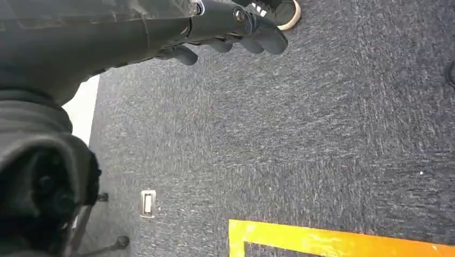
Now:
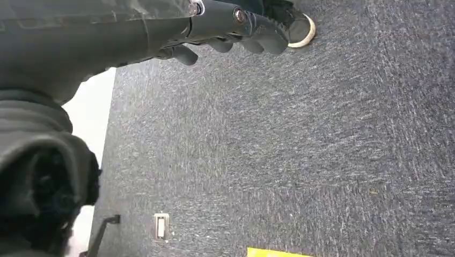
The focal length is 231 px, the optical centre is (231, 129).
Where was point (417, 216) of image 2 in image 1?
[379, 186]
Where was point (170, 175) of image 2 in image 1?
[157, 154]
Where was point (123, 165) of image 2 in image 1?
[111, 145]
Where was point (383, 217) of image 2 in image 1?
[351, 188]
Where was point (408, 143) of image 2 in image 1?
[377, 121]
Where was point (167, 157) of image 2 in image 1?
[155, 136]
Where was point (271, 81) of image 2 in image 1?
[257, 63]
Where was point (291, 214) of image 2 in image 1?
[270, 188]
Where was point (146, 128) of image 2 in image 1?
[134, 108]
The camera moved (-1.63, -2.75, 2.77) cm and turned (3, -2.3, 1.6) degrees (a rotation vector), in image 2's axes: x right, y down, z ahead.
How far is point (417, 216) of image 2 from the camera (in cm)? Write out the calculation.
In image 1: (379, 186)
Lens distortion: small
With the camera's turn undone = (379, 186) rotated by (-3, 2.3, -1.6) degrees = (396, 196)
Disparity in x = 396 - 417 = -21 px
Pixels from centre = 396 - 231 = 165 px
Depth = (focal length · move right - pixels from centre · move ahead) / disparity = (231 · (-1.63) - 165 · 2.77) / (-21) = (-376.53 - 457.05) / (-21) = -833.58 / (-21) = 39.7 cm
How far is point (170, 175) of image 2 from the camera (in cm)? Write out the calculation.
In image 1: (157, 154)
Lens distortion: small
With the camera's turn undone = (157, 154) rotated by (-3, 2.3, -1.6) degrees = (167, 168)
Disparity in y = 168 - 175 = -7 px, too small to triangulate
Depth ≈ 96.8 cm
